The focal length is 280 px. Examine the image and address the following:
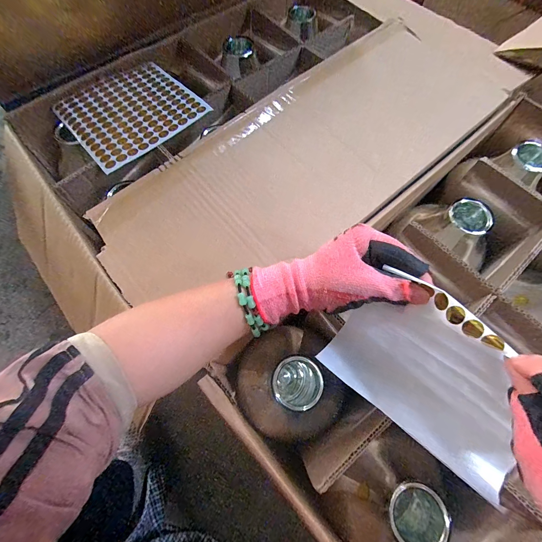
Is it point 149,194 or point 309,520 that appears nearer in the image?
point 309,520

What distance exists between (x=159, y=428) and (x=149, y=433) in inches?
0.69

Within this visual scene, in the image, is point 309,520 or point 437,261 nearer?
point 309,520

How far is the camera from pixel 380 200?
1.093 ft

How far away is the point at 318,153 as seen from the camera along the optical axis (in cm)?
35.8

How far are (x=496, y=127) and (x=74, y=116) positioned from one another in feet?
2.09

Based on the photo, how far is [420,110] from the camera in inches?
14.85

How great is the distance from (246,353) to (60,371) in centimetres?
19.9

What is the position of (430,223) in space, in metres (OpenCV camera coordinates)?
(0.209, -0.062, 0.362)

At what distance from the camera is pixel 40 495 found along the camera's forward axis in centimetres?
16.1

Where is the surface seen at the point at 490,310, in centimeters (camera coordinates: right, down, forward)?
(25.2, 4.5, 31.7)

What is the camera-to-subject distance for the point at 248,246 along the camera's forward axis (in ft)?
1.02

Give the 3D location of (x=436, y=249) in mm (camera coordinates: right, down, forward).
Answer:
(191, -24, 319)

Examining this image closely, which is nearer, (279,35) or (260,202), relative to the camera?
(260,202)

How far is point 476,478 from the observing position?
0.696 ft

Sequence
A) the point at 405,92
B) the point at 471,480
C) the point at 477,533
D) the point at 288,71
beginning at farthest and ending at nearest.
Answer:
1. the point at 288,71
2. the point at 405,92
3. the point at 477,533
4. the point at 471,480

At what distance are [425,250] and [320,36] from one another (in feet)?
1.43

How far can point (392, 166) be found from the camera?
13.78 inches

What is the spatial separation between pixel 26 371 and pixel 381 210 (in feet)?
1.20

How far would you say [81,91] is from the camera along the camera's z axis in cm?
39.2

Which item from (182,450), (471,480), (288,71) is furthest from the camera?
(182,450)

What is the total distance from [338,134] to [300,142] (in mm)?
53

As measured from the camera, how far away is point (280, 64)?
0.45m
